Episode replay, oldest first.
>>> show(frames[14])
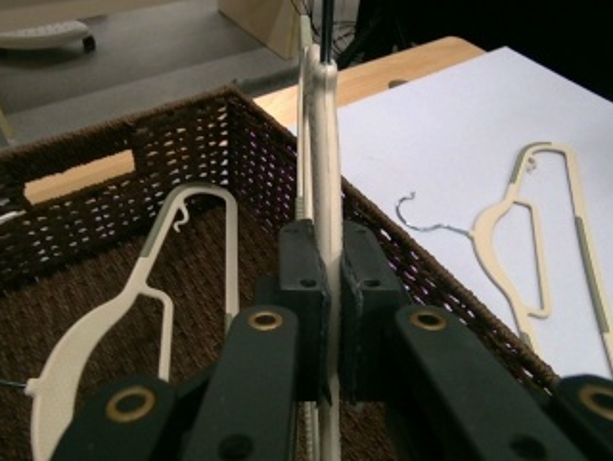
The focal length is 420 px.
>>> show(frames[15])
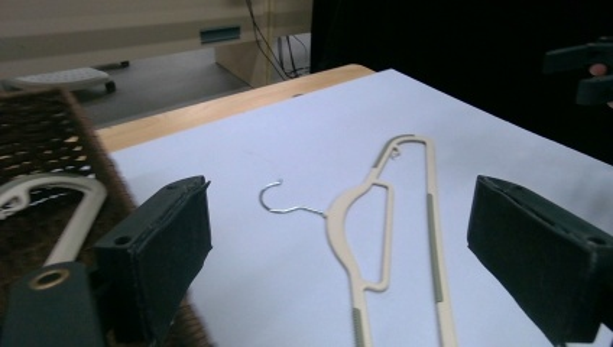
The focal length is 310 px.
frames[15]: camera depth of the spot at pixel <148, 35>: 50.8 inches.
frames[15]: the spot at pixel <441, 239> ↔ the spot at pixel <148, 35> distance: 55.2 inches.
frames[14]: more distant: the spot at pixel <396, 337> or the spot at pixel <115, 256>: The spot at pixel <115, 256>.
